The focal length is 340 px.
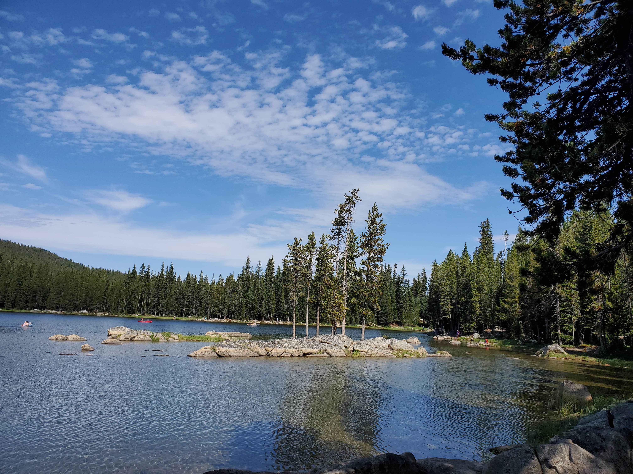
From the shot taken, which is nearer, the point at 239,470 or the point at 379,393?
the point at 239,470

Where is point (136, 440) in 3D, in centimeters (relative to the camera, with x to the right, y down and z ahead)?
(-646, 733, 1224)

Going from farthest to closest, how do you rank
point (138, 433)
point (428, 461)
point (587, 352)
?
point (587, 352) > point (138, 433) > point (428, 461)

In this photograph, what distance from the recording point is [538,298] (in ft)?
175

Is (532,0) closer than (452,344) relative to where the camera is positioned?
Yes

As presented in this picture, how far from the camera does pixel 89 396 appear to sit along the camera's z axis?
17.9 meters

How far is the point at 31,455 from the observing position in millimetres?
10828

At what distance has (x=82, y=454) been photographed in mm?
10969

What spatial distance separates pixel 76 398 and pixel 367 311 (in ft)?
127

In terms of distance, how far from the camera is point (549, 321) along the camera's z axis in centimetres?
5922

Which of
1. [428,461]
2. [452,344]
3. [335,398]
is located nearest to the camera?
[428,461]

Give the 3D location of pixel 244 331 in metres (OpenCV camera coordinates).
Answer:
(-15.59, 20.60, 73.81)

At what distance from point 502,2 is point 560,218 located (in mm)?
6518

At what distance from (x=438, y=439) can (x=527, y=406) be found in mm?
8979

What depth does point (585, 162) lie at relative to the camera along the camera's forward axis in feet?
27.2

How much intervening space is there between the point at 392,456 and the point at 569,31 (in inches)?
478

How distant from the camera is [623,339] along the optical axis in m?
42.9

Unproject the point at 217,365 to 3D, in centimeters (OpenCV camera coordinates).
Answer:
(-858, 1118, 2953)

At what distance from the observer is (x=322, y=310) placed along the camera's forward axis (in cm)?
6147

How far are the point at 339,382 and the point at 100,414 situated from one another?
46.9ft

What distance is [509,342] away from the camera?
64.9 m

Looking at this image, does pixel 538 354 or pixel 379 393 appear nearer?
pixel 379 393

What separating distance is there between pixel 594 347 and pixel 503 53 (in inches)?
2142
